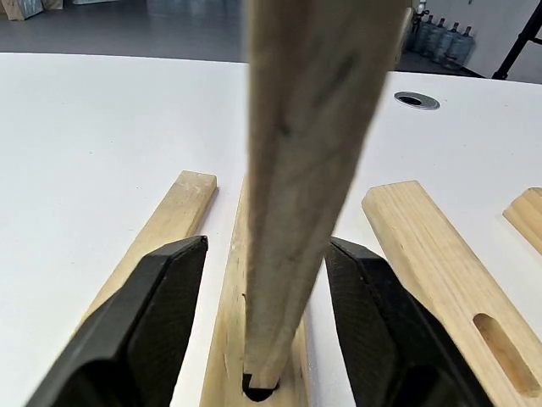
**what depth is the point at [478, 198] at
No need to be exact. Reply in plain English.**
The z-distance from the camera to the point at [478, 198] is 21 cm.

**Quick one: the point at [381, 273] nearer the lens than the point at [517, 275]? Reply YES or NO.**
YES.

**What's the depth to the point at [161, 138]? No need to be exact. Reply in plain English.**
In camera coordinates, the point at [161, 138] has a depth of 24 cm.

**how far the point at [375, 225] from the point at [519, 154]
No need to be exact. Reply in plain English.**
Straight-line distance, the point at [375, 225] to the point at [519, 154]: 23 cm.

